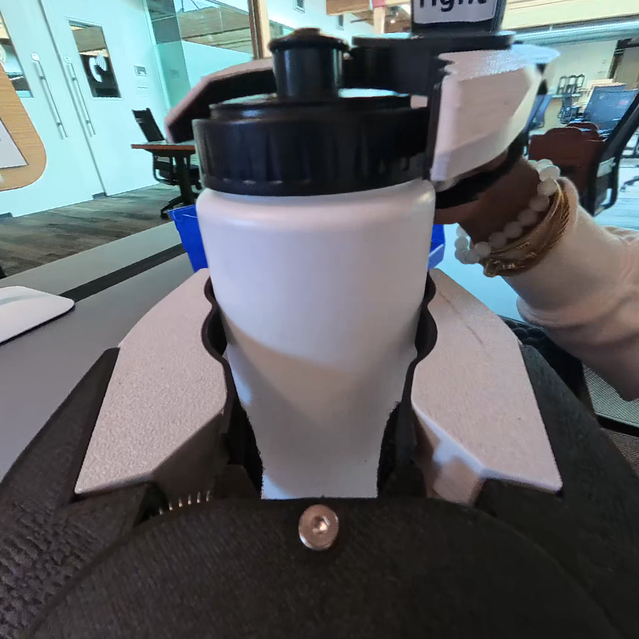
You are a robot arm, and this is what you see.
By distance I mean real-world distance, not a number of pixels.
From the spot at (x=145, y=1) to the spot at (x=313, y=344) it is 659.4 cm.
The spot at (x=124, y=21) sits 420.6 cm from the camera.
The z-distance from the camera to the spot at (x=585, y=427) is 6.9 cm.
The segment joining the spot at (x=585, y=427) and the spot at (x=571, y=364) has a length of 23.1 cm.
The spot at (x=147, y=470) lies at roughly 6.3 cm from the camera.
